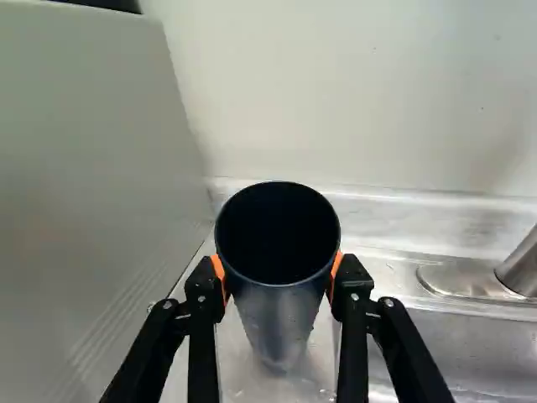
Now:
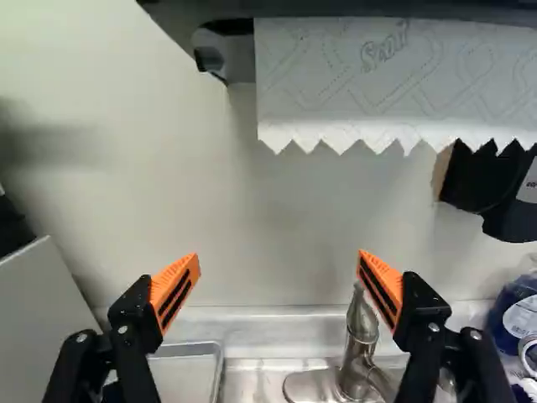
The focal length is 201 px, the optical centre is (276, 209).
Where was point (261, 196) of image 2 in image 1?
out of view
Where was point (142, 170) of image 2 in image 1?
out of view
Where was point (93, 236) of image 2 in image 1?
[198, 62]
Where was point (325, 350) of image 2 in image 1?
[464, 251]
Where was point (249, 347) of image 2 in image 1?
[363, 235]
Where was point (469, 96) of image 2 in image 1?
out of view
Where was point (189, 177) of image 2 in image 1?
out of view
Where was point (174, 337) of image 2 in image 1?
hidden
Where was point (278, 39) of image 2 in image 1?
out of view
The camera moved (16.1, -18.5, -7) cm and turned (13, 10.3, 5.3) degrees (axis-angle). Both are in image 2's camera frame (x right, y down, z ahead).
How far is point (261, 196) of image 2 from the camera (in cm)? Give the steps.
Match in image 1: out of view, so can't triangulate
Depth by eye ≈ 34.3 cm
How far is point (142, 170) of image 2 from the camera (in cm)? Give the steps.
Match in image 1: out of view, so can't triangulate
Depth by eye ≈ 32.5 cm
